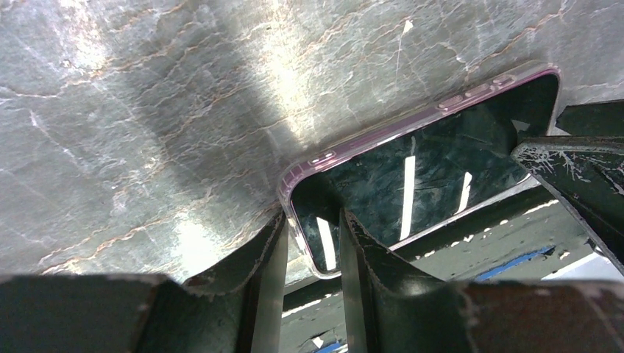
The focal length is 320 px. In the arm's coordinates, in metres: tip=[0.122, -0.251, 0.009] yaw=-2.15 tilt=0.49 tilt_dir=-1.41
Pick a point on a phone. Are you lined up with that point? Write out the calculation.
Phone: at (427, 168)
Going straight down, the gripper lands at: (313, 217)
Gap right in the picture: about 0.058 m
Gap up in the picture: about 0.017 m
Picture right, in the arm's axes = (cos(yaw), sin(yaw)) = (cos(-2.15), sin(-2.15)) = (-0.547, -0.837)
Picture up, in the arm's axes = (-sin(yaw), cos(yaw)) = (0.837, -0.547)
Move = gap right * picture right + gap up * picture up = 0.058 * (-0.547, -0.837) + 0.017 * (0.837, -0.547) = (-0.017, -0.058) m
Goal = tip + move = (0.122, -0.251) + (-0.017, -0.058) = (0.105, -0.309) m
Length of the move = sqrt((-0.017)^2 + (-0.058)^2) = 0.060 m
Lined up (within 0.02 m)? 0.060 >= 0.02, so no
